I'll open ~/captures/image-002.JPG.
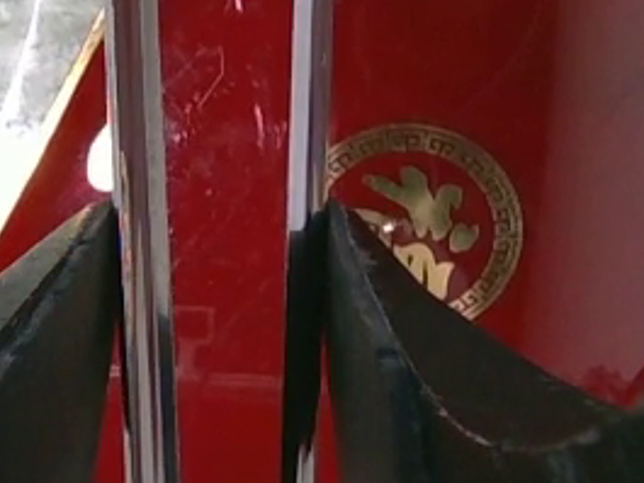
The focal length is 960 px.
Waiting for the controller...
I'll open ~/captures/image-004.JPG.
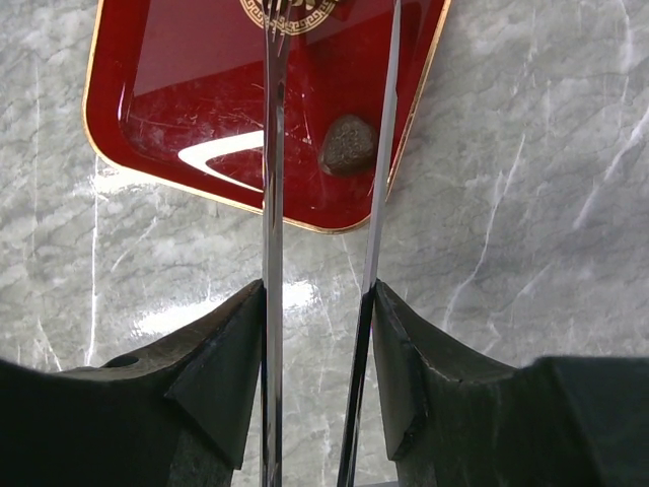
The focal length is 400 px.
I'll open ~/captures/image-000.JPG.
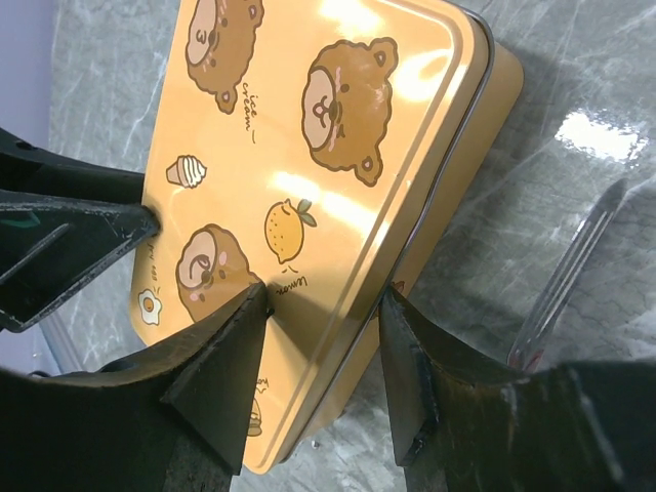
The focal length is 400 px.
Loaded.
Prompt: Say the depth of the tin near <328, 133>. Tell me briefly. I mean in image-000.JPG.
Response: About 12.0 cm from the camera.

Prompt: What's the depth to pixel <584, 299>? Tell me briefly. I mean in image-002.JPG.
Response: Somewhere near 24.0 cm.

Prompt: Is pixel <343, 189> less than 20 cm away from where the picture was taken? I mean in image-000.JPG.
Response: Yes.

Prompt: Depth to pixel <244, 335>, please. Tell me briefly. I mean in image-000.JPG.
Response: It's 11.2 cm away.

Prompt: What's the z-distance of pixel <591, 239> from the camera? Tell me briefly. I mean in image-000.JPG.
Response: Maybe 12.5 cm.

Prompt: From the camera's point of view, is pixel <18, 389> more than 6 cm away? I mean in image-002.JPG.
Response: Yes.

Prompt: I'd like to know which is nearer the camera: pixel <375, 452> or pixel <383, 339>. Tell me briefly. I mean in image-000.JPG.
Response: Pixel <383, 339> is nearer the lens.

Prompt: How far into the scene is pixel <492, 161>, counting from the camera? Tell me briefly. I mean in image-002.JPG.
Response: Approximately 22.6 cm.

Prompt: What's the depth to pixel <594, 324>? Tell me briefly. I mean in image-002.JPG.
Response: It's about 24.3 cm away.

